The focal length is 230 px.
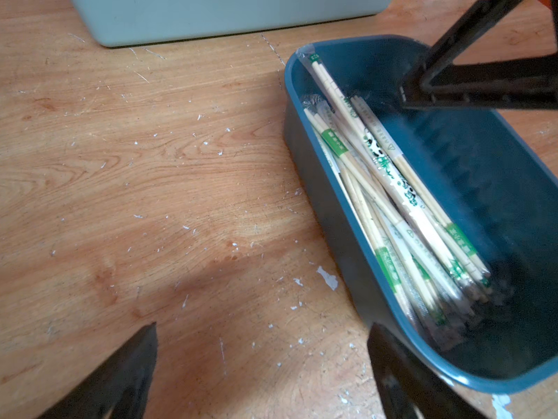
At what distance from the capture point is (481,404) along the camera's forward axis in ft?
0.579

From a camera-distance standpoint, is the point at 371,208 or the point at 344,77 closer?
the point at 371,208

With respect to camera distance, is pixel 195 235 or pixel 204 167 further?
pixel 204 167

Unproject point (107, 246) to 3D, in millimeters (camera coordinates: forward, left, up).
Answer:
(167, 130, -26)

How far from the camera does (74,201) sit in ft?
0.574

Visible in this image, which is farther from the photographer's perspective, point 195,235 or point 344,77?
point 344,77

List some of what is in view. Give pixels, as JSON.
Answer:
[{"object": "box", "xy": [320, 203]}]

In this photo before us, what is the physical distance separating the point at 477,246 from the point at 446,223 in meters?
0.040

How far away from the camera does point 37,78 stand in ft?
0.696

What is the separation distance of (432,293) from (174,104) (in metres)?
0.279

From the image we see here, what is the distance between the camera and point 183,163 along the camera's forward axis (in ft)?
0.674

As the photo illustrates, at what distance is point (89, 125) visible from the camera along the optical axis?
0.666ft

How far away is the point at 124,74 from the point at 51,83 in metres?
0.069

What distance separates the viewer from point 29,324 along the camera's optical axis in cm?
14.1

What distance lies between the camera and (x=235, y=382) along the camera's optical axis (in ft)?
0.498

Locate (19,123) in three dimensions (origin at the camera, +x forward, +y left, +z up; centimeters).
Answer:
(19.1, 23.6, 7.3)

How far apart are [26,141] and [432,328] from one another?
35.8cm

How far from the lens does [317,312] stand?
0.586 ft
